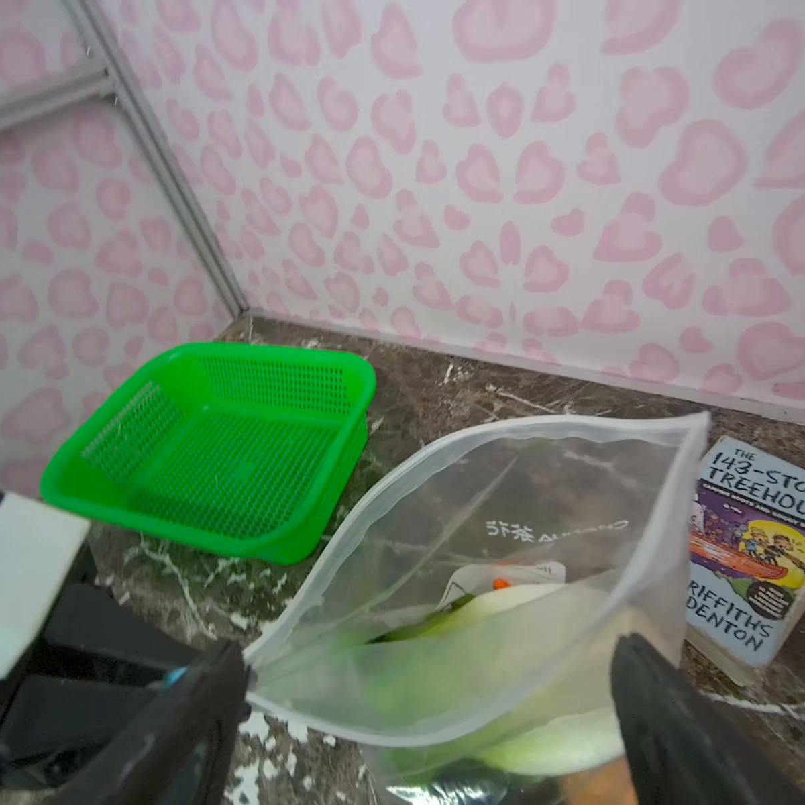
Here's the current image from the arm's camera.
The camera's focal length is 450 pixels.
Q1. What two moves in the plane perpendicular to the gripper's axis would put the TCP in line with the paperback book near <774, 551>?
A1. It's 30.6 cm to the right and 19.3 cm down in the gripper's frame.

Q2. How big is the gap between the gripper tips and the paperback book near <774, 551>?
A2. Distance is 42.9 cm.

